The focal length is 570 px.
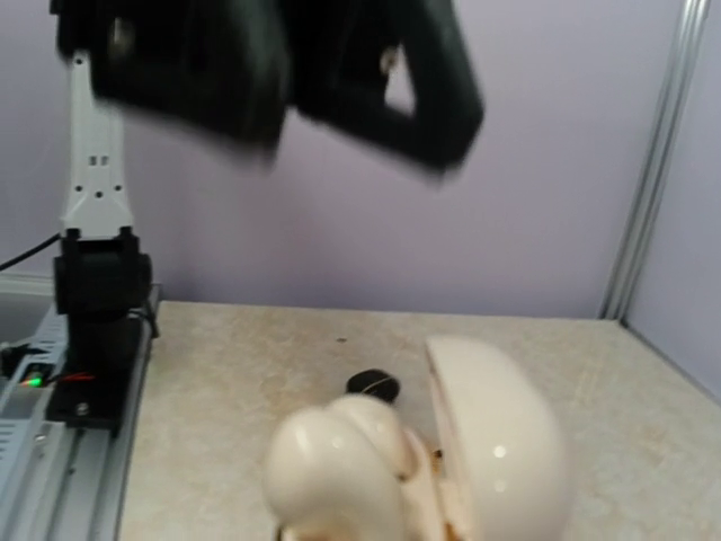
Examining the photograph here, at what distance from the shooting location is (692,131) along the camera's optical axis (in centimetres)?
79.2

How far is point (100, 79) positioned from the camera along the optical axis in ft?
0.416

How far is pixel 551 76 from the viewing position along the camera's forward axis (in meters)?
0.770

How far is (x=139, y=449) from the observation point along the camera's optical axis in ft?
1.501

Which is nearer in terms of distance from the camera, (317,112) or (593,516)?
(317,112)

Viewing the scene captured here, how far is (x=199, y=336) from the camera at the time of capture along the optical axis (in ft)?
2.143

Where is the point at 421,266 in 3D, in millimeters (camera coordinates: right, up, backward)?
(99, 6, -843)

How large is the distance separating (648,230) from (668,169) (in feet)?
0.344

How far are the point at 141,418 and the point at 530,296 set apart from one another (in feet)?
2.095

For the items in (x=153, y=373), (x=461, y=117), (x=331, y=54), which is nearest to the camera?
(x=461, y=117)

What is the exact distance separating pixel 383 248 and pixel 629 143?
1.401 ft

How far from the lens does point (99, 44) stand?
0.405 ft

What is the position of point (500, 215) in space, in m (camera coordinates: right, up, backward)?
(0.217, 0.082, -0.839)

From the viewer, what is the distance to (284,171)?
74.6 centimetres

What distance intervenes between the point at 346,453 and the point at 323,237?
0.713 meters

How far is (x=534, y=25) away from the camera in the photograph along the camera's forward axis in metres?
0.736

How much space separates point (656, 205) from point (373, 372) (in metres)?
0.582

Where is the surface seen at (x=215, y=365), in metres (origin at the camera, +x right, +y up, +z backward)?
(-0.149, -0.102, -0.602)

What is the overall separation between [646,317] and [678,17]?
0.482 m

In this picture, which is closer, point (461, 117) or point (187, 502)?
point (461, 117)

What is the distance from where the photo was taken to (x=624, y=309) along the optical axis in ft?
3.070

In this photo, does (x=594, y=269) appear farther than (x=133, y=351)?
Yes

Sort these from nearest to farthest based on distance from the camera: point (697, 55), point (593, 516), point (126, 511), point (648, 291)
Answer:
1. point (126, 511)
2. point (593, 516)
3. point (697, 55)
4. point (648, 291)
